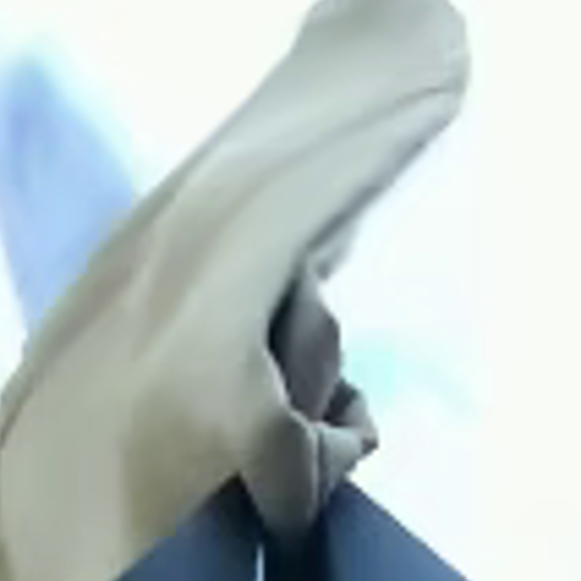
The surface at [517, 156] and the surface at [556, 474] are 9cm apart.
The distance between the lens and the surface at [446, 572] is 13cm.
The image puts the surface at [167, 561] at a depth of 13cm.
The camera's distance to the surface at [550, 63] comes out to 35cm.
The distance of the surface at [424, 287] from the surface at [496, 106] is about 5cm.
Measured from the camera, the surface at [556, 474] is 35cm away.
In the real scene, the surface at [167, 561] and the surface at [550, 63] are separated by 25cm, point to point.
